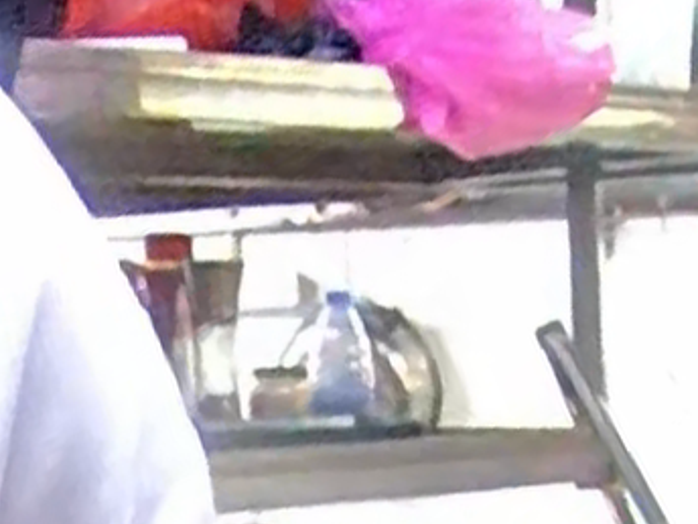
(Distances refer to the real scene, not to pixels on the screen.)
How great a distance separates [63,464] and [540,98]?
93.2cm

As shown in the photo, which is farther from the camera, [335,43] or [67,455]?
[335,43]

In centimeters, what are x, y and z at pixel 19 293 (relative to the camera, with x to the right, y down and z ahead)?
(-5.1, 0.5, 22.9)

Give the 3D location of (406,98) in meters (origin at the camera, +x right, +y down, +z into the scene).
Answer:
(0.043, -0.123, 1.115)

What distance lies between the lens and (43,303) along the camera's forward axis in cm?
23.3

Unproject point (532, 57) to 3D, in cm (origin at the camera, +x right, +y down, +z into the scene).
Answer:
(14.2, -15.7, 114.3)

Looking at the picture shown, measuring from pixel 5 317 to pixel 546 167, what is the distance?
1219 millimetres

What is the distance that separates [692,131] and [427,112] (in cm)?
32.3

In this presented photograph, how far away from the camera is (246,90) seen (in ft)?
3.557

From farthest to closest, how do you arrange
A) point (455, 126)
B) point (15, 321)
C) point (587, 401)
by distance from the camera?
point (587, 401) > point (455, 126) > point (15, 321)

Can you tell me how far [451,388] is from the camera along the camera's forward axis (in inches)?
109.49

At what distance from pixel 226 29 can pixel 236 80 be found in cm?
3.7

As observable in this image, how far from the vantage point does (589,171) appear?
1392 millimetres

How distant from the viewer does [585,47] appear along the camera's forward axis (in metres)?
1.194

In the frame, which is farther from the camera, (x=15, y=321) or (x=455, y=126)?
(x=455, y=126)

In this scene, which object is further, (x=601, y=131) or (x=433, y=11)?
(x=601, y=131)

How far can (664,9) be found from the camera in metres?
1.305

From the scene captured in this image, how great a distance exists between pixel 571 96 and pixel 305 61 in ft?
0.694

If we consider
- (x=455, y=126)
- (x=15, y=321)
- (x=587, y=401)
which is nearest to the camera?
(x=15, y=321)

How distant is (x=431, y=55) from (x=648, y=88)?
25.2 cm

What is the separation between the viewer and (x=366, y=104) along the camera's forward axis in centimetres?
110.4

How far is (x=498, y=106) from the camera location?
111.5 centimetres

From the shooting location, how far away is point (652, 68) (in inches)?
50.96
